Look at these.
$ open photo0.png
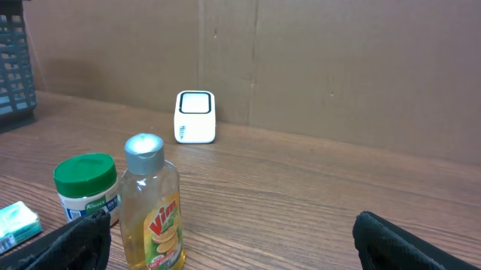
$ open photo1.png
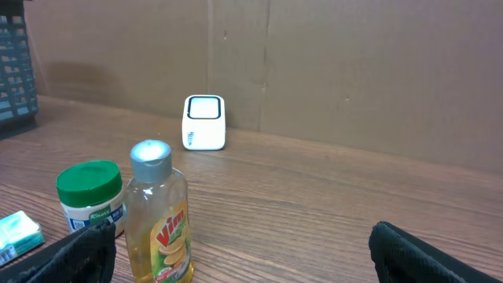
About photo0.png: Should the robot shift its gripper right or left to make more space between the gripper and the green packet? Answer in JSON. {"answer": "right"}
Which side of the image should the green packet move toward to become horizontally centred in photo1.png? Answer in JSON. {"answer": "right"}
